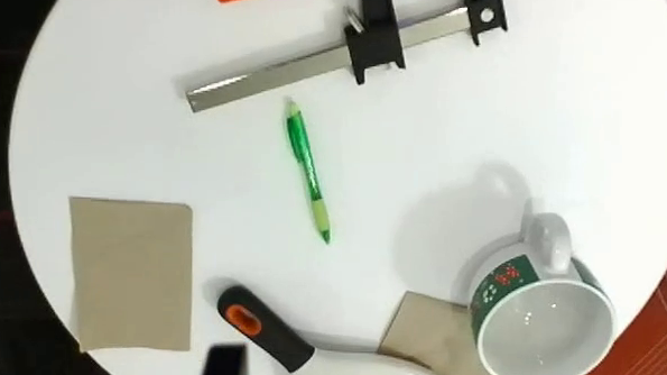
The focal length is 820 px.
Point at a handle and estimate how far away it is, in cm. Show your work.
Position in the image: (243, 309)
Endpoints: (223, 292), (303, 364)
Span in the image = sqrt((303 - 223)^2 + (364 - 292)^2) = 108 px
Real span: about 10.2 cm
Distance from the camera = focal length * real span / span in the image = 820 * 10.2 / 108 = 77.4 cm
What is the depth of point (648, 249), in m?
0.766
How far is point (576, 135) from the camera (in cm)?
69.4
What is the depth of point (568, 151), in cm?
70.2
